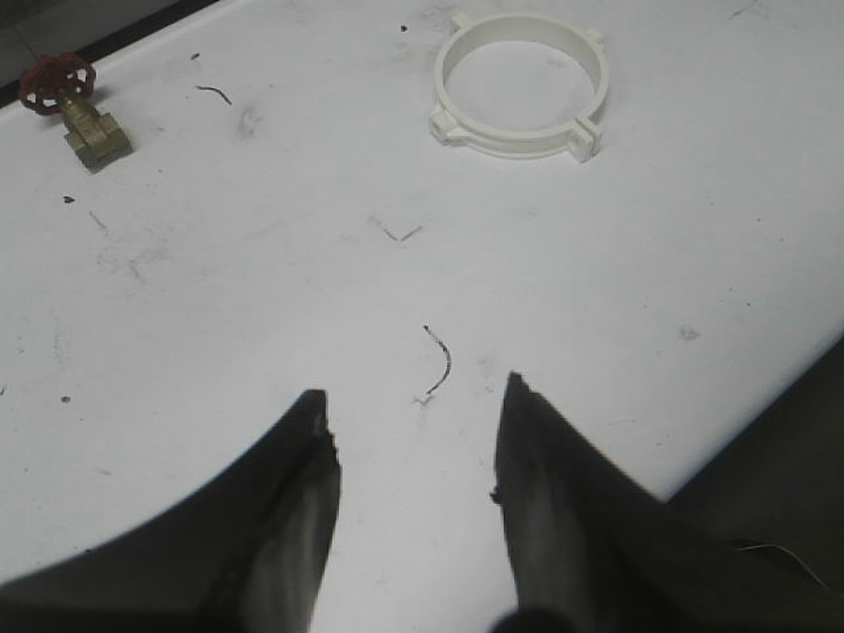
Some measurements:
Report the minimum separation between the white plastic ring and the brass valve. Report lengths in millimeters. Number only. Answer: 206
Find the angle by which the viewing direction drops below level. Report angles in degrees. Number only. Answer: 63
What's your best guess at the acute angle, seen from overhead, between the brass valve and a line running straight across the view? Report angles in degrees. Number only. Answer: 46
